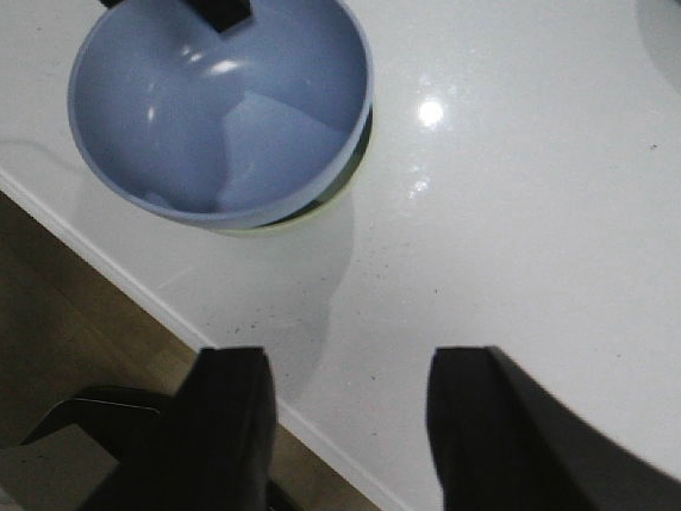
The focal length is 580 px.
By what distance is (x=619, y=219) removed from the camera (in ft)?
1.17

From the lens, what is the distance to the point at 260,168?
1.147ft

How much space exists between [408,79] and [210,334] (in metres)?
0.21

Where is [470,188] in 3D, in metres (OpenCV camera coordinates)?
(0.081, -0.041, 0.363)

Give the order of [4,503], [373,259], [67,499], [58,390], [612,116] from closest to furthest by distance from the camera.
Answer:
[373,259] < [612,116] < [4,503] < [67,499] < [58,390]

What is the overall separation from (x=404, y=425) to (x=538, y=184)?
168 millimetres

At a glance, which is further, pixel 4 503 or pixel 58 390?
pixel 58 390

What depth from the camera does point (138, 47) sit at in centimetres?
30.0

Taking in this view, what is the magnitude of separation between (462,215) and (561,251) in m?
0.06

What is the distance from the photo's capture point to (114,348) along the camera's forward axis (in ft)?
3.83

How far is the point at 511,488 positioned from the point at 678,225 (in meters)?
0.34

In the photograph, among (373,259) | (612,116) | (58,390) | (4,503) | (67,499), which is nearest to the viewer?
(373,259)

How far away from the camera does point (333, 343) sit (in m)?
0.33

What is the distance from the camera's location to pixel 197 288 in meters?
0.34

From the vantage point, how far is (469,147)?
0.37m

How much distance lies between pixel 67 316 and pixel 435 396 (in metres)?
1.22

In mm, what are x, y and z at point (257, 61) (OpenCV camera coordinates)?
(-49, -116, 347)

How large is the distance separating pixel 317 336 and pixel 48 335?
1.02m

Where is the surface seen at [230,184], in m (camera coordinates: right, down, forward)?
(-0.065, -0.042, 0.342)

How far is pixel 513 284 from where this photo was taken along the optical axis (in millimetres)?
344

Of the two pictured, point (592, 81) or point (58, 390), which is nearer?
point (592, 81)

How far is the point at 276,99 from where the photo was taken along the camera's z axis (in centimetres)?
35.6

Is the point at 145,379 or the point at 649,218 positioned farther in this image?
the point at 145,379
